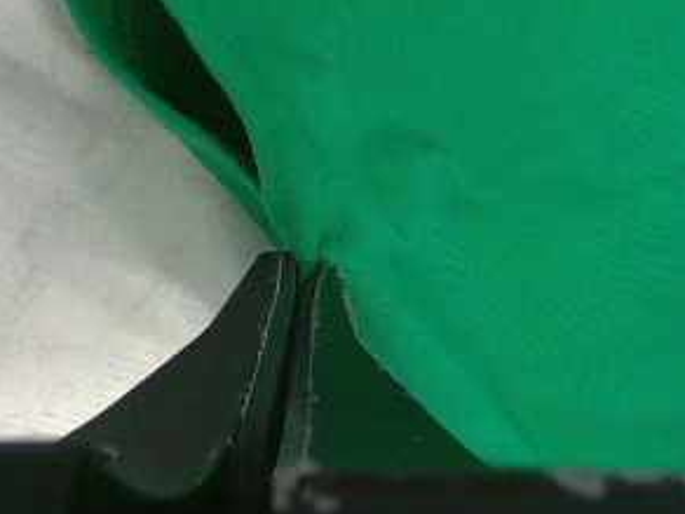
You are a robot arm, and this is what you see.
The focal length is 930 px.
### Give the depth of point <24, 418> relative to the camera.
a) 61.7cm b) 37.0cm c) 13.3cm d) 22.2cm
d

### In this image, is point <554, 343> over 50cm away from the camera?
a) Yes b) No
b

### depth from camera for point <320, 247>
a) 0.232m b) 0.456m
a

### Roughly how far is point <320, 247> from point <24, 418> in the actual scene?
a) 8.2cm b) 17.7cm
a

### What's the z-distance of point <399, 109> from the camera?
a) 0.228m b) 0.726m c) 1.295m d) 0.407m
a

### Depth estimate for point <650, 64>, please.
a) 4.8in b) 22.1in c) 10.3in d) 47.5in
c

